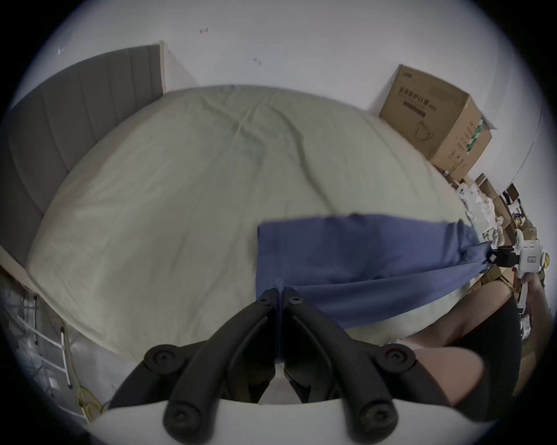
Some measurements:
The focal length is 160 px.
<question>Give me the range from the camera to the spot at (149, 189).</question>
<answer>8.1 inches</answer>
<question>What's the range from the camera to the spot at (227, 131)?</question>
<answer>13.0 inches</answer>
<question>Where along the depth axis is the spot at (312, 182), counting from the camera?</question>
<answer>10.3 inches</answer>
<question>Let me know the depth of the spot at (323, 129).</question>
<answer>16.4 inches</answer>
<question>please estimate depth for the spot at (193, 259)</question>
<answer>6.4 inches</answer>
